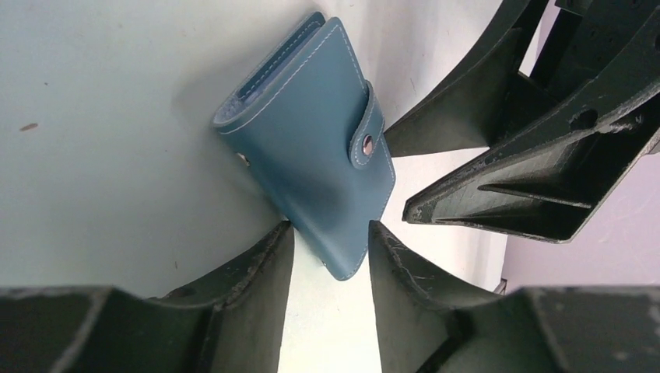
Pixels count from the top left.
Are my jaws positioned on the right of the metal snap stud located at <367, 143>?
No
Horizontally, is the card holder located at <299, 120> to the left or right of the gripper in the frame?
Left
